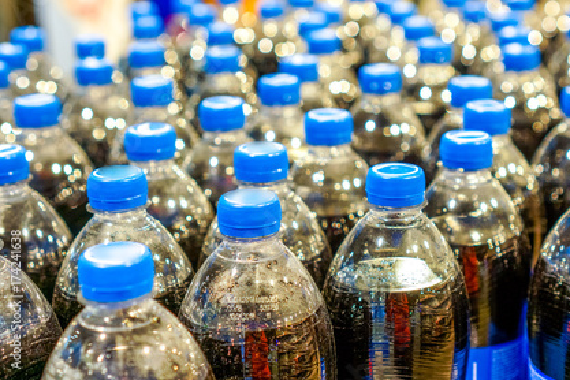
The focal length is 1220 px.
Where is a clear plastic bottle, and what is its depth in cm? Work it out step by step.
Pixel: (122, 226)
Edge pixels: (64, 327), (126, 166)
Apparent size = √((126 − 64)² + (327 − 166)²) = 173 px
Actual size ≈ 8.5 cm
Distance from the camera = focal length × actual size / apparent size = 1220 × 8.5 / 173 = 59.9 cm
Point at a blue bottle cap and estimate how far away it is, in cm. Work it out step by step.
Pixel: (115, 272)
Edge pixels: (78, 278), (153, 265)
Apparent size = √((153 − 78)² + (278 − 265)²) = 76 px
Actual size ≈ 3.1 cm
Distance from the camera = focal length × actual size / apparent size = 1220 × 3.1 / 76 = 49.8 cm
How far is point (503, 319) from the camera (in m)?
0.669
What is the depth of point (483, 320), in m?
0.661
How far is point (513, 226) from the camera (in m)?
0.672
